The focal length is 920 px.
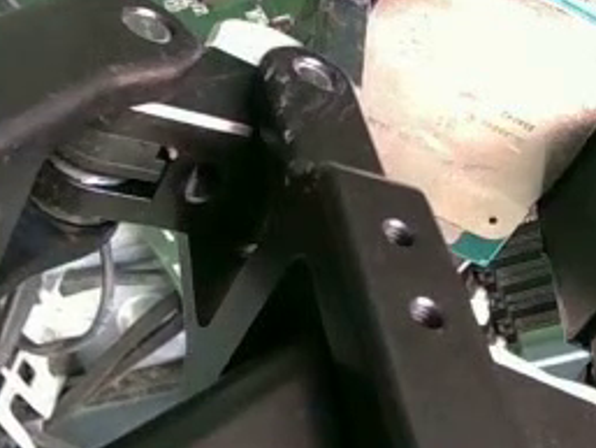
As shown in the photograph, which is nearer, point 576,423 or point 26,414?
point 576,423

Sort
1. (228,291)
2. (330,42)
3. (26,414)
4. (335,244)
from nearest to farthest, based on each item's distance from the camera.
(335,244) → (228,291) → (330,42) → (26,414)

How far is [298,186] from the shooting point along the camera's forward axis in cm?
9.8

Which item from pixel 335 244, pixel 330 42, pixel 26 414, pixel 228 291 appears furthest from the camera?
pixel 26 414

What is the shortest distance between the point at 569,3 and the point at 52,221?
8.0cm

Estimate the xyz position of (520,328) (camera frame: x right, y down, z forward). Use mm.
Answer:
(67, 31, 273)

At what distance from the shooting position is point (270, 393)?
0.077 meters

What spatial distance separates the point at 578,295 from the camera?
134 mm

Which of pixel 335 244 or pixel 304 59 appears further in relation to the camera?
pixel 304 59

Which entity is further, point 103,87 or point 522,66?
point 522,66

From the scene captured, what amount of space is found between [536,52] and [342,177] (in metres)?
0.058

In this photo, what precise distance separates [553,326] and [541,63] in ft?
0.503

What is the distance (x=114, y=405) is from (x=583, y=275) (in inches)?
9.31

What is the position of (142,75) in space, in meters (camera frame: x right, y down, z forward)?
(-0.017, -0.016, 0.102)

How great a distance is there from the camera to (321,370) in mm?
81

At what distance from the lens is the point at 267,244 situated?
0.102m

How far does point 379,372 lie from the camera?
0.074 meters

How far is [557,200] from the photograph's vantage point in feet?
0.486

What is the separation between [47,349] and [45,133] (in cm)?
24.3

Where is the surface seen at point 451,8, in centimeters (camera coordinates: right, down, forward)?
(2.3, -3.3, 13.7)

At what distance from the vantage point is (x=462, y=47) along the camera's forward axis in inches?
5.44

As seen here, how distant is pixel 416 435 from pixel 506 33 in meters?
0.084

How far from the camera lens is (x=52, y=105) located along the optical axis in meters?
0.091
